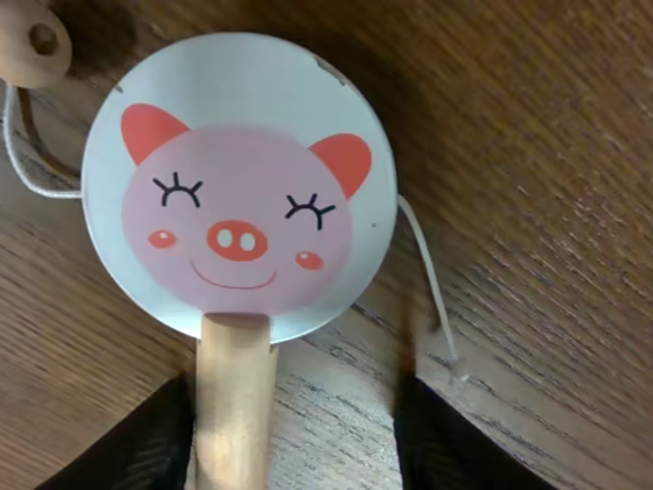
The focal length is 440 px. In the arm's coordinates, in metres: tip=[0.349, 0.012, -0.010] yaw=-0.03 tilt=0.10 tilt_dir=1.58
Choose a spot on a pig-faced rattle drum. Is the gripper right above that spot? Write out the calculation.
Pig-faced rattle drum: at (238, 192)
Spot straight below the gripper: (293, 400)
Gap right in the picture ≈ -0.008 m
Gap up in the picture ≈ 0.049 m
Picture right, in the arm's axes = (cos(yaw), sin(yaw)) = (cos(-0.03), sin(-0.03)) = (1.000, -0.030)
Picture up, in the arm's axes = (-sin(yaw), cos(yaw)) = (0.030, 1.000)
Move = gap right * picture right + gap up * picture up = -0.008 * (1.000, -0.030) + 0.049 * (0.030, 1.000) = (-0.007, 0.049) m
Target = tip + move = (0.349, 0.012) + (-0.007, 0.049) = (0.342, 0.061) m
Length of the move = sqrt((-0.007)^2 + 0.049^2) = 0.049 m
Lined up (within 0.02 m)? 0.049 >= 0.02, so no
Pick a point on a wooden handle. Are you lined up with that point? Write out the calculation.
Wooden handle: at (236, 369)
Spot straight below the gripper: (293, 400)
Gap right in the picture ≈ -0.011 m
Gap up in the picture ≈ 0.018 m
Picture right, in the arm's axes = (cos(yaw), sin(yaw)) = (cos(-0.03), sin(-0.03)) = (1.000, -0.030)
Picture up, in the arm's axes = (-sin(yaw), cos(yaw)) = (0.030, 1.000)
Move = gap right * picture right + gap up * picture up = -0.011 * (1.000, -0.030) + 0.018 * (0.030, 1.000) = (-0.010, 0.018) m
Target = tip + move = (0.349, 0.012) + (-0.010, 0.018) = (0.339, 0.030) m
Length of the move = sqrt((-0.010)^2 + 0.018^2) = 0.021 m
Lined up (within 0.02 m)? 0.021 >= 0.02, so no
